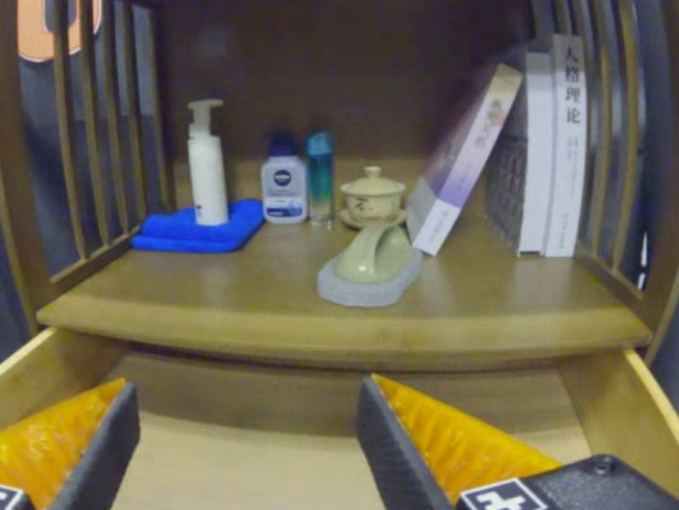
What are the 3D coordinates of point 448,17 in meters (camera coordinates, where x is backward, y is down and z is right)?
(-0.524, -0.357, 0.164)

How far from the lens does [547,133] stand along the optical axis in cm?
42.7

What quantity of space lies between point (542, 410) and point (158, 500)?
346mm

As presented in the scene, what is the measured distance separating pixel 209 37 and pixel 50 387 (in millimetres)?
557

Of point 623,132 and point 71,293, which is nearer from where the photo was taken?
point 623,132

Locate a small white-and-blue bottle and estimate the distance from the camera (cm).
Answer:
[284,188], 60.5 cm

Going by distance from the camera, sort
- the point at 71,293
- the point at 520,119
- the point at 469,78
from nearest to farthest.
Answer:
the point at 71,293
the point at 520,119
the point at 469,78

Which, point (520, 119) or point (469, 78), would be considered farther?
point (469, 78)

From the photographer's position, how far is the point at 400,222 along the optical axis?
0.575 metres

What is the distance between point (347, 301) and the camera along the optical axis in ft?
1.270

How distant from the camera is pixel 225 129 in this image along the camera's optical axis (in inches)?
24.38

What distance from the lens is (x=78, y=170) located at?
41.1 centimetres

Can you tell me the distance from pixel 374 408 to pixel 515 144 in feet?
1.413

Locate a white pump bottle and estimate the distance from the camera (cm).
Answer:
[206,167], 56.2 cm

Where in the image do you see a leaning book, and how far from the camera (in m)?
[463, 156], 0.453 m

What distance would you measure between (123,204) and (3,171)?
211 millimetres

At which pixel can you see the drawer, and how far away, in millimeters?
(259,485), 312 millimeters

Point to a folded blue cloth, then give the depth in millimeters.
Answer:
(195, 232), 526 millimeters

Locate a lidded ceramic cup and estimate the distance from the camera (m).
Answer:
(373,198), 0.559 m

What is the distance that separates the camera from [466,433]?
0.116m

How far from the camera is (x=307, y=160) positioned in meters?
0.601

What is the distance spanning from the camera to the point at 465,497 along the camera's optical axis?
0.263ft

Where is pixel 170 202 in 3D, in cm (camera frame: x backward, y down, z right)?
(-64.1, -8.7, -25.1)
